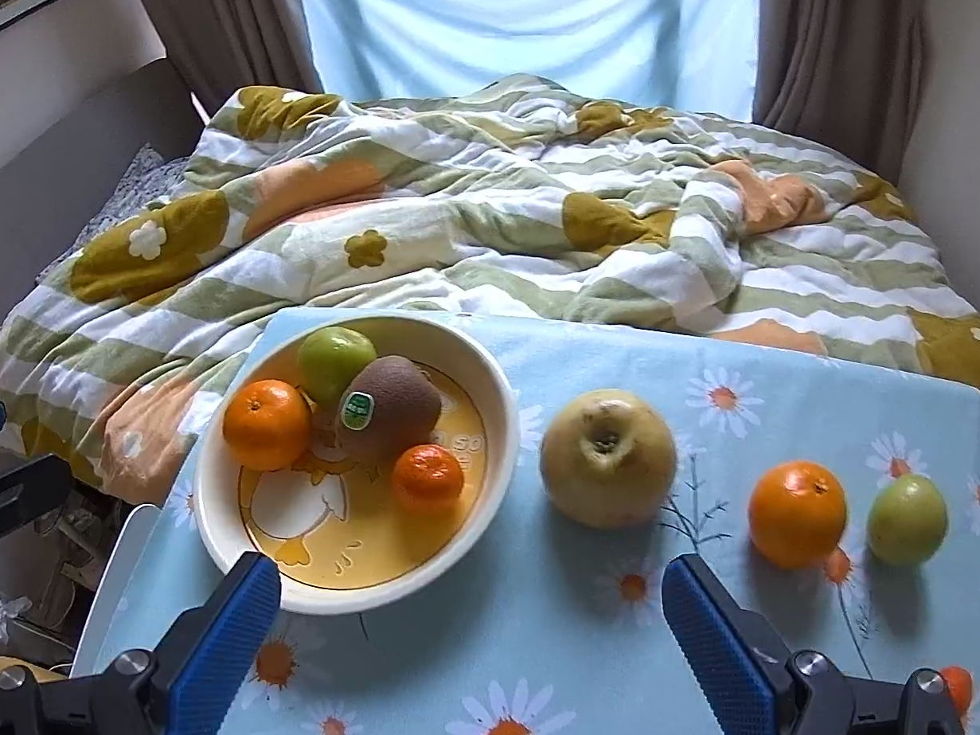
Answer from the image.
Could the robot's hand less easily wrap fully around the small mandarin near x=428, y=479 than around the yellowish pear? no
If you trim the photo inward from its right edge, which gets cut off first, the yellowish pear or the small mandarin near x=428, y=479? the yellowish pear
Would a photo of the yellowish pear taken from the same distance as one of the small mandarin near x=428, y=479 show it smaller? no
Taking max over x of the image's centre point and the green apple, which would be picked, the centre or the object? the centre
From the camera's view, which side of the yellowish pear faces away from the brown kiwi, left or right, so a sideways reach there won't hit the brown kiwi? right
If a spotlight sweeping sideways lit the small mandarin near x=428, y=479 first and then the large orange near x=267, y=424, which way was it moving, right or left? left
